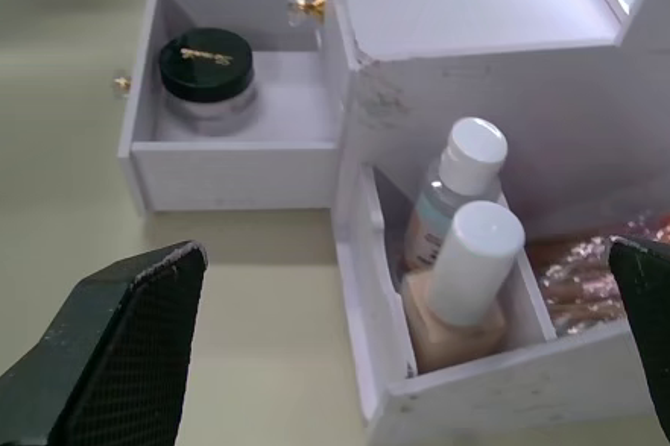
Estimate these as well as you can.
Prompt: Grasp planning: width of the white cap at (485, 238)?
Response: Roughly 2.2 cm

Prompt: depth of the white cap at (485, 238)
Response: Roughly 19.1 cm

